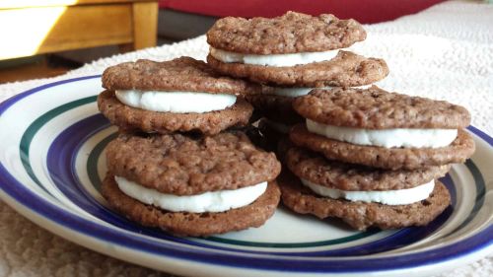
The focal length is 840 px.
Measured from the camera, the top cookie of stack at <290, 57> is 0.347 m away.
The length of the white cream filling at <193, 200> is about 0.051 m.
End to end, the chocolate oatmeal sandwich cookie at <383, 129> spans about 0.066 m.
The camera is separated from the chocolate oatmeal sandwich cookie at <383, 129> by 0.308 m.
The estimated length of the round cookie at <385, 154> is 0.067 m.
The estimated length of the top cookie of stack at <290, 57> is 0.073 m.
